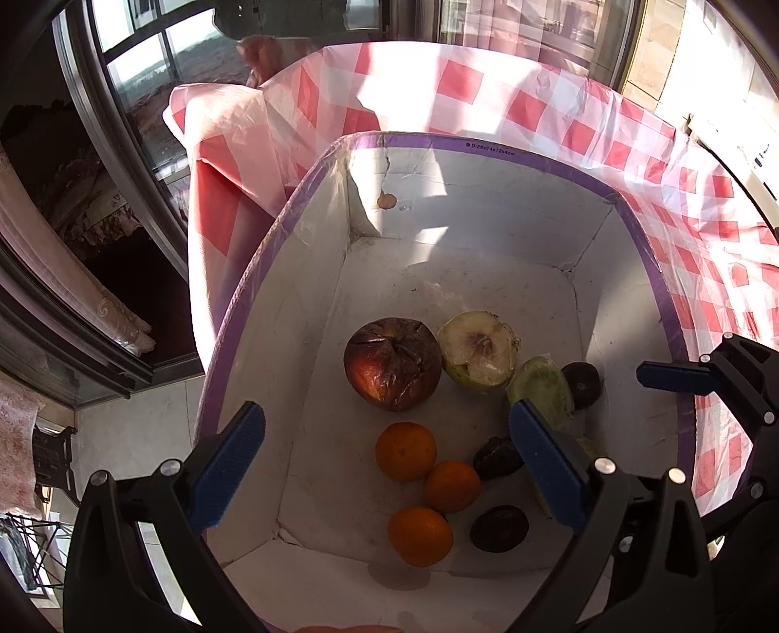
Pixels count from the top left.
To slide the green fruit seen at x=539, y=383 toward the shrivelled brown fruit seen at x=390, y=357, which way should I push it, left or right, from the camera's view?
left
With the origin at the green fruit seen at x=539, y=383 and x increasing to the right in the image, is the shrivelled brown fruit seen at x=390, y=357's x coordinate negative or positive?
negative
